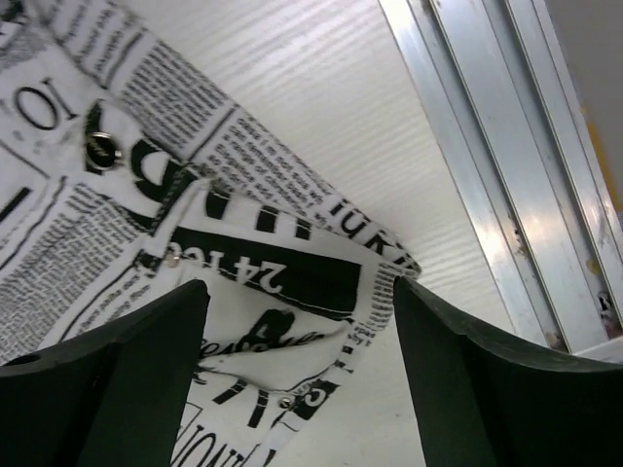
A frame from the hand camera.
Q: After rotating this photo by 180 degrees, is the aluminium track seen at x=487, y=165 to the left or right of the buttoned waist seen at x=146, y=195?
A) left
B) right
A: A
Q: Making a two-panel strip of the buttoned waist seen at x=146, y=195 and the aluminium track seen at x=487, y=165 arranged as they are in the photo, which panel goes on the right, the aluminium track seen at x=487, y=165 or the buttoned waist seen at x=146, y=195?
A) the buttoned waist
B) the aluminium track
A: B
